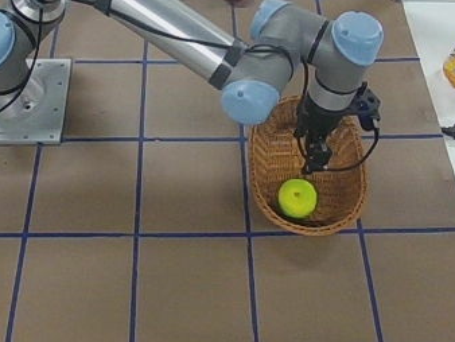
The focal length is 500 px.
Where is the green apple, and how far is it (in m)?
(298, 198), 1.010 m
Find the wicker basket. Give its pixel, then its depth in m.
(276, 152), 1.143 m
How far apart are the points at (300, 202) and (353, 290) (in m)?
0.20
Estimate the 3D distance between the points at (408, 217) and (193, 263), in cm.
47.9
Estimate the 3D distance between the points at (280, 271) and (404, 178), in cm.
36.7
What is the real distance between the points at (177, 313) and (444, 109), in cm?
88.5
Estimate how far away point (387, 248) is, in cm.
104.3
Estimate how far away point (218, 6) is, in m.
1.40
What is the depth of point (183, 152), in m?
1.16
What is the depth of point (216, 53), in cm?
70.4
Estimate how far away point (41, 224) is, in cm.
108.1
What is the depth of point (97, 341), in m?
0.96
